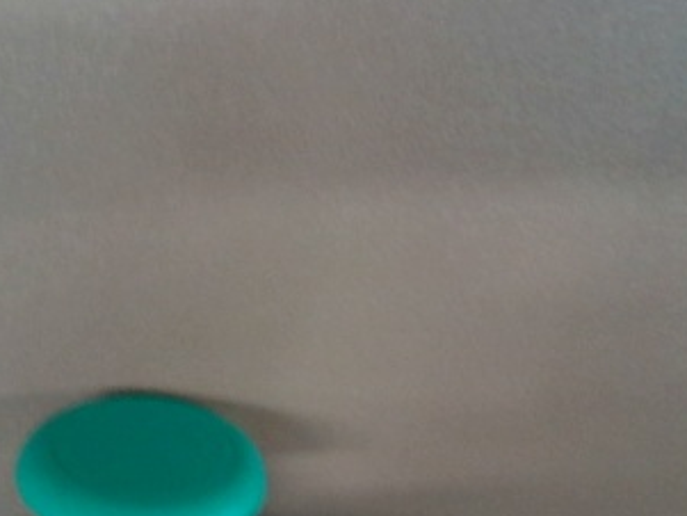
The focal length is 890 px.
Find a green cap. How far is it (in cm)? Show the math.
Position in the image: (140, 478)
Edges: (17, 477), (263, 477)
Size in pixels = 263 - 17 = 246 px
Physical size: about 3.8 cm
Depth = focal length * physical size / size in pixels = 890 * 3.8 / 246 = 13.7 cm
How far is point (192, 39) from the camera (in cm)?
13.2
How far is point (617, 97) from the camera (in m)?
0.136
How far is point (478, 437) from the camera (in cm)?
15.9
